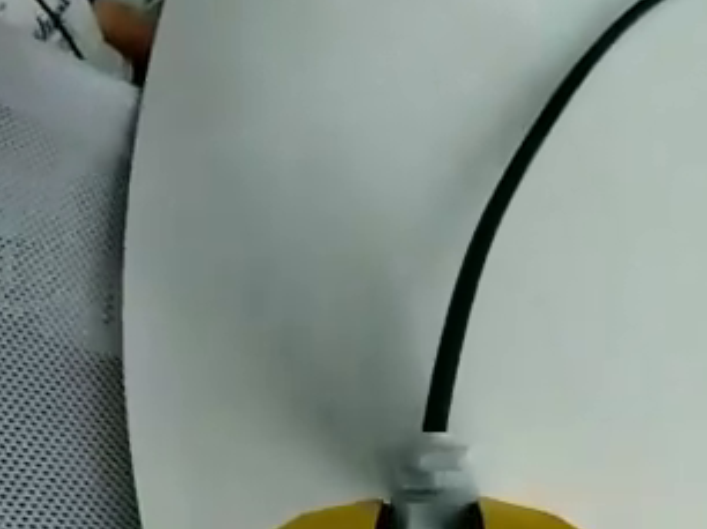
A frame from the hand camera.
Question: How far back from the lens is the spot at pixel 333,179? Use inches. A rough figure will do. Digits only.
Answer: 7

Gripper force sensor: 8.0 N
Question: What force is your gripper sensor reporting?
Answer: 8.0 N

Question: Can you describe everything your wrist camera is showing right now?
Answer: A black cable or tube curves across a smooth white surface and meets a shiny metal fitting near the bottom edge, with yellow parts on either side of it. To the left, beyond the edge of the white surface, there is a grey-white mesh-like material. A brownish object and some dark markings are partly visible in the top left corner.

Question: Which is farther away in this picture, the spot at pixel 165,456 or the spot at pixel 329,470?
Answer: spot at pixel 165,456

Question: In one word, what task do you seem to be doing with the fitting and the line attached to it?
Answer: Assembly

Question: How much distance separates the camera from the gland at 430,474? Use inches. A rough figure will do. Digits only.
Answer: 4

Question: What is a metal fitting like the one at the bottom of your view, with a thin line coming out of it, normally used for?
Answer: Securing a cable or tube

